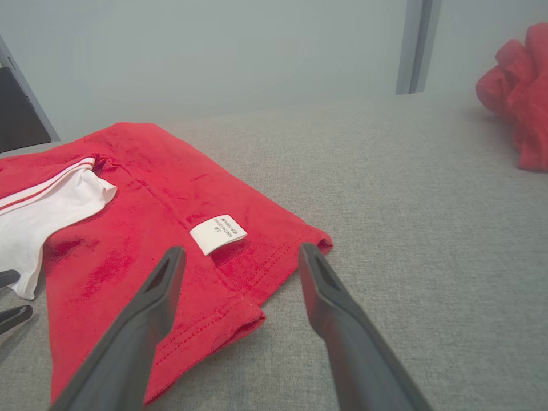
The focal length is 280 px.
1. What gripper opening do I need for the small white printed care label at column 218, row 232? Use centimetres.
Somewhere near 3 cm.
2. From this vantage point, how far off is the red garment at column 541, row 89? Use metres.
Estimated at 0.20 m.
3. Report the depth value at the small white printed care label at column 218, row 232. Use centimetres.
The small white printed care label at column 218, row 232 sits about 18 cm away.
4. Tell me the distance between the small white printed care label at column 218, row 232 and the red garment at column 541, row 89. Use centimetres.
About 26 cm, straight-line.
